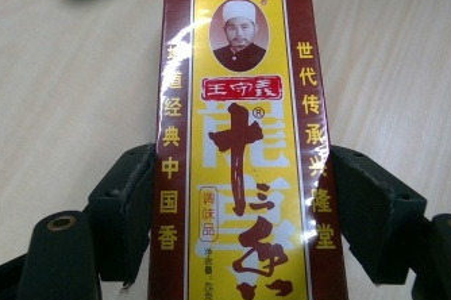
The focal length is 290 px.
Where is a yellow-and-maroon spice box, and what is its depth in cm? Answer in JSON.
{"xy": [246, 252], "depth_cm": 7.6}
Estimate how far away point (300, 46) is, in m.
0.101
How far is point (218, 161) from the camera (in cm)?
8.4
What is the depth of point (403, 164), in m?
0.117
